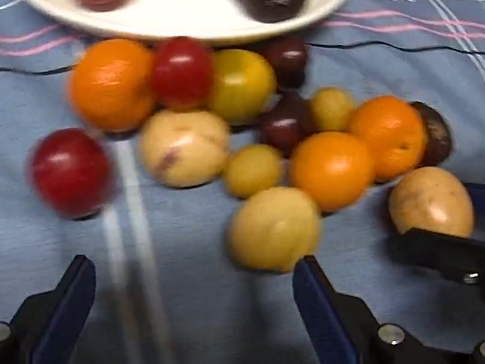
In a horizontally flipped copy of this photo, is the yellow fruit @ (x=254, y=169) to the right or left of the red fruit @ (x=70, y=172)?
left

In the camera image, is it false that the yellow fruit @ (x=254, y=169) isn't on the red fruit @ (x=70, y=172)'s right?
yes

